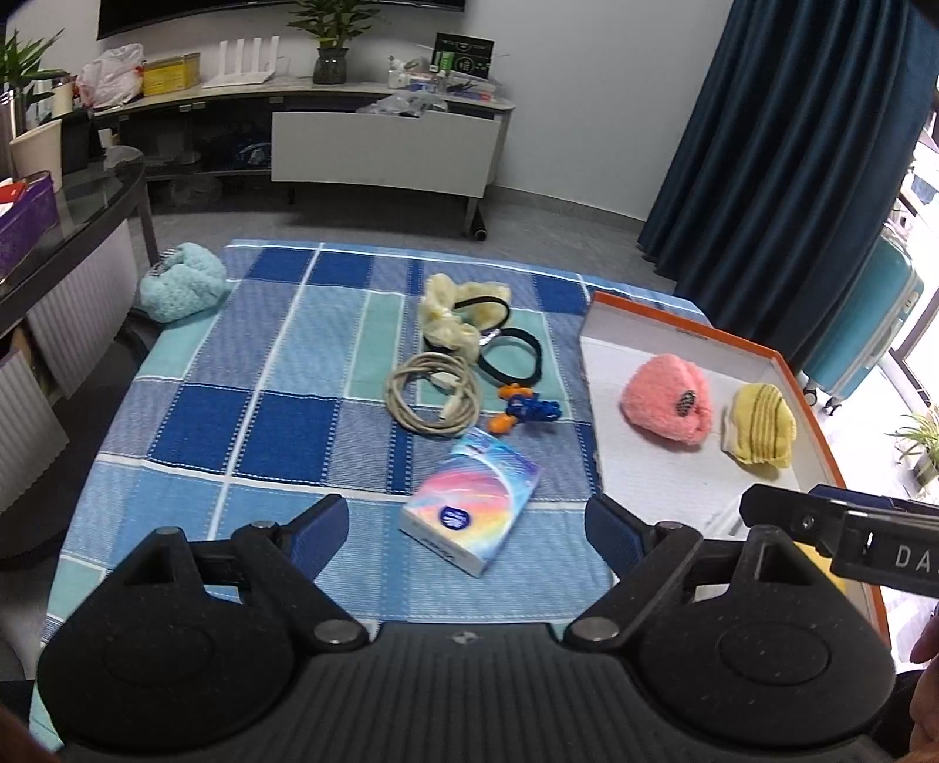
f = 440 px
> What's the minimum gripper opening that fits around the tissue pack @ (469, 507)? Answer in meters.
My estimate is 0.051 m.
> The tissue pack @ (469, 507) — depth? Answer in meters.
0.223 m from the camera.
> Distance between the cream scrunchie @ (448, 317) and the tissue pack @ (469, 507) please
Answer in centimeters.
Around 14.8 cm, point to point.
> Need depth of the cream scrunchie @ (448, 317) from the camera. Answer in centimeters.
The depth is 31.4 cm.
